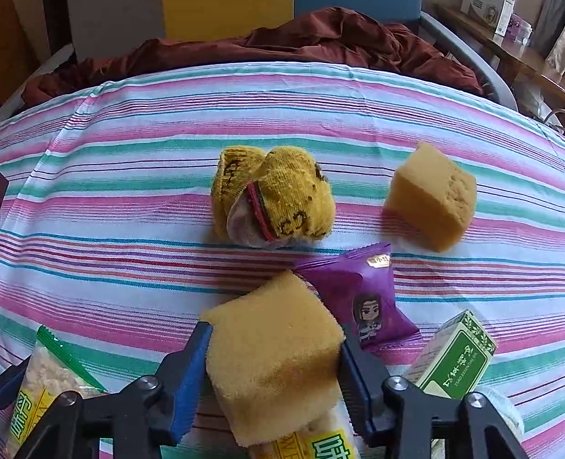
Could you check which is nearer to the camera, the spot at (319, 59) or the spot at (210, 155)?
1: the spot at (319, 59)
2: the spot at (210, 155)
2: the spot at (210, 155)

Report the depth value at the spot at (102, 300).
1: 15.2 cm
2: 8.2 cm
1: 15.2 cm

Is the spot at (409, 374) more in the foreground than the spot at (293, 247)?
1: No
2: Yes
2: Yes

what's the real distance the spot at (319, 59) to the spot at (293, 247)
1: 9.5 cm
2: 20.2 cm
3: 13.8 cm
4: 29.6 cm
4: 29.6 cm

